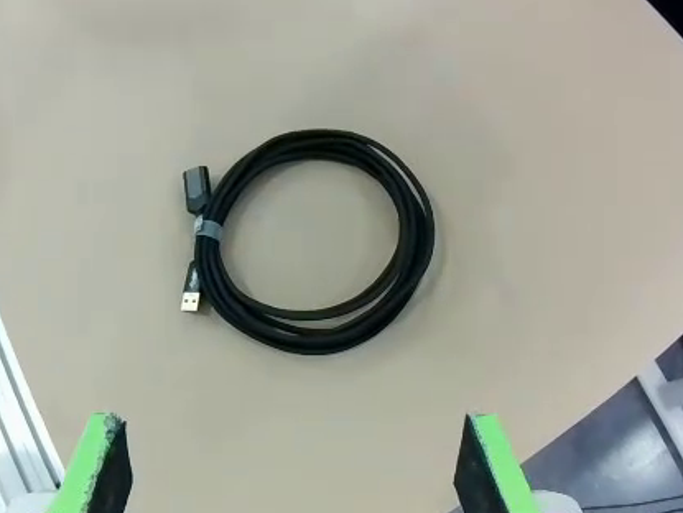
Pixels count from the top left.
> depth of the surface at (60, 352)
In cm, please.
about 36.8 cm
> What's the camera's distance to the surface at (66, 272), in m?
about 0.385 m
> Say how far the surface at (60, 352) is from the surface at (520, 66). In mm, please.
about 400 mm
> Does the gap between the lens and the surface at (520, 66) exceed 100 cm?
no
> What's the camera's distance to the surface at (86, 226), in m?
about 0.396 m
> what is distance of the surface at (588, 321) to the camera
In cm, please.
about 37.5 cm
